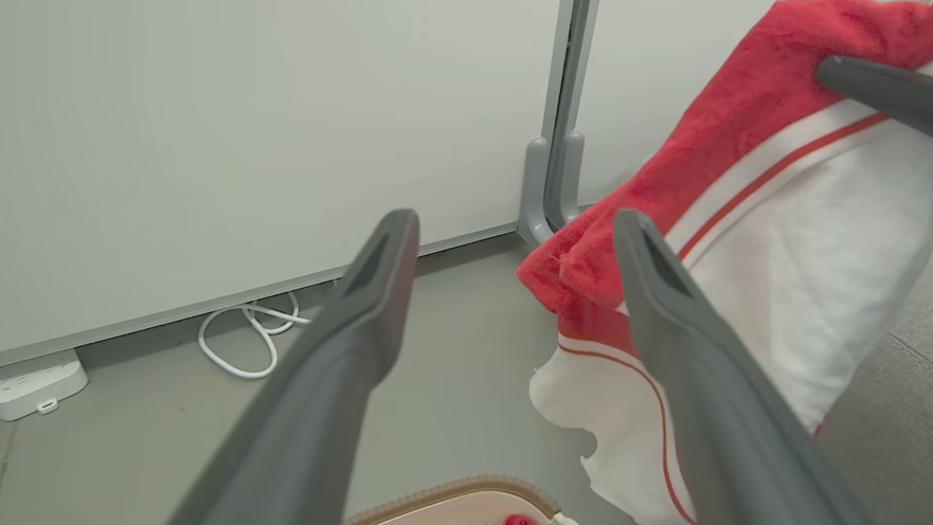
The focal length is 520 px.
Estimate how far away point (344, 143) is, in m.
0.682
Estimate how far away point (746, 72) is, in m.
0.189
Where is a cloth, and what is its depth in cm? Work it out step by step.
Position in the image: (784, 189)
Edge pixels: (669, 136), (877, 339)
Apparent size = √((877 - 669)² + (339 - 136)²) = 291 px
True size ≈ 9.9 cm
Distance from the camera = focal length · true size / apparent size = 520 · 9.9 / 291 = 17.7 cm
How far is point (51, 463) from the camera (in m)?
0.540
